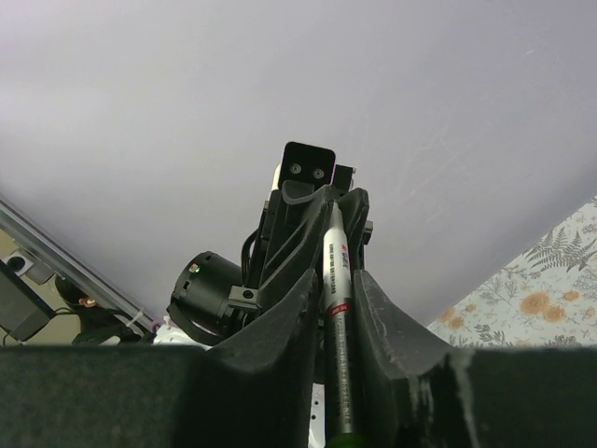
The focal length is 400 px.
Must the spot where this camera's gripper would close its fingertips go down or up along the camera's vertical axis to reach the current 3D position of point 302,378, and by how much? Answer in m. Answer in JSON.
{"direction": "down", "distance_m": 0.018}

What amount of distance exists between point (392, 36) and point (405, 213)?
11.78 inches

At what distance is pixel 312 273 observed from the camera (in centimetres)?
13.9

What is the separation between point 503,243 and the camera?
0.756m

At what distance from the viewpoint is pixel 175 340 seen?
1.569 feet

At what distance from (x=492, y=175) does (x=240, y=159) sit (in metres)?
0.454

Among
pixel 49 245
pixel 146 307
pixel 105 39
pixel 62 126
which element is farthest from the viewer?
pixel 146 307

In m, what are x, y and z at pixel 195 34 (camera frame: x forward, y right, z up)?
(0.630, -0.155, 0.288)

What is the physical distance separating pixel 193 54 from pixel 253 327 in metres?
0.634

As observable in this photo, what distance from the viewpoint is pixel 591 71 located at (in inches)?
25.72

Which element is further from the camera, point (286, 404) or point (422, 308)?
point (422, 308)

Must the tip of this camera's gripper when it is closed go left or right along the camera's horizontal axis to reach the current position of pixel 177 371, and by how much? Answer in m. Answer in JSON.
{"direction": "left", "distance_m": 0.025}

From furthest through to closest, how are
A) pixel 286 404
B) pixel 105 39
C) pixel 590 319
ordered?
pixel 105 39
pixel 590 319
pixel 286 404

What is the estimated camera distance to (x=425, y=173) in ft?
2.316

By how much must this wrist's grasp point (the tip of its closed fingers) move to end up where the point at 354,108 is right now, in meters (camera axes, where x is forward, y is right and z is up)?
(0.519, 0.080, 0.212)

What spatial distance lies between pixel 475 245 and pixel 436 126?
249mm

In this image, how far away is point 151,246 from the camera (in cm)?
74.6

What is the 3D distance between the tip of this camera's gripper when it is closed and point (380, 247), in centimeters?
62.1

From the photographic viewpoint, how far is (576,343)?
1.649 feet

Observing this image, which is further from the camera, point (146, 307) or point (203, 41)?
point (146, 307)

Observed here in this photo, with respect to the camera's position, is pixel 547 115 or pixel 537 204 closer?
pixel 547 115

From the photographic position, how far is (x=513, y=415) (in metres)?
0.029

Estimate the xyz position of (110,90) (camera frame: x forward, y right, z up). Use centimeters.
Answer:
(65.8, -29.0, 20.8)

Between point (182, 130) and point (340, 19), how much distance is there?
0.308 meters

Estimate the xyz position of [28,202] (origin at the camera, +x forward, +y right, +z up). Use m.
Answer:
(0.717, -0.448, 0.036)

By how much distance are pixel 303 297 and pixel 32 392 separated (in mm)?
83

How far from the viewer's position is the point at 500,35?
0.632 meters
